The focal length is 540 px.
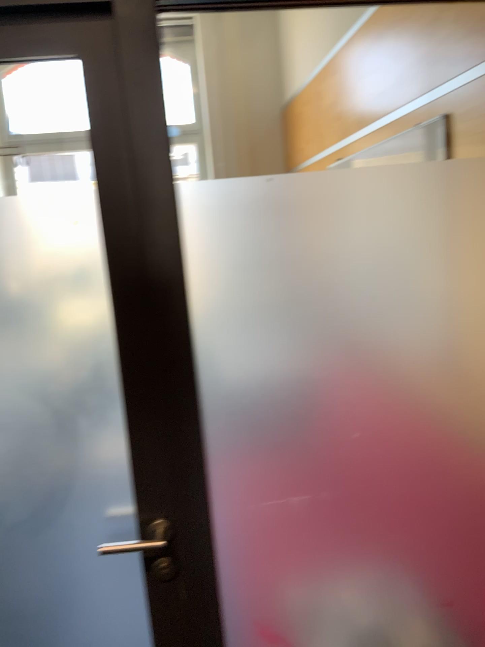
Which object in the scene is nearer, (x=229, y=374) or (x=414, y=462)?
(x=229, y=374)

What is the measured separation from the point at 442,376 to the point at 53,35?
105 centimetres

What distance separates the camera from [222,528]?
3.87 ft

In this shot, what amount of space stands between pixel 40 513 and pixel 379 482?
0.74 metres

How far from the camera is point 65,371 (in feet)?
3.68

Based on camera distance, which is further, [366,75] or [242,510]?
[366,75]

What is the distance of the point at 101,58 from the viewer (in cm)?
102

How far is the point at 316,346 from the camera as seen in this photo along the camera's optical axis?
1159 mm

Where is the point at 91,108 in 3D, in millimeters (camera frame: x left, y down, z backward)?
(286, -395, -1032)

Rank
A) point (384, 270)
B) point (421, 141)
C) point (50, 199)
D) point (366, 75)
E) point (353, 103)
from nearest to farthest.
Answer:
point (50, 199)
point (384, 270)
point (421, 141)
point (366, 75)
point (353, 103)

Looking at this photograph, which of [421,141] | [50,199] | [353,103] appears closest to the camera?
[50,199]

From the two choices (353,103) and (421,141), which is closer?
(421,141)

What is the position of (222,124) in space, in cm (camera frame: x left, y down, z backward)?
(17, -168, -473)

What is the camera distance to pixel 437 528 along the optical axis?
4.14 ft

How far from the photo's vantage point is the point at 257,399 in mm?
1157

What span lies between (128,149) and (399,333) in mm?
676

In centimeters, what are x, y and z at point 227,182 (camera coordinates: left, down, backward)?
(3, -27, -110)

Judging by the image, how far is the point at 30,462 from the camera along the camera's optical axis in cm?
114

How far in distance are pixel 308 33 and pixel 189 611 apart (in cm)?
365

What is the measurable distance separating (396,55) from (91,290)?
6.42ft

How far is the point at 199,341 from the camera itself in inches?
44.3

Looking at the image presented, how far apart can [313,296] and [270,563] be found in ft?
1.99

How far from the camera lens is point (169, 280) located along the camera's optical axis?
3.50 feet
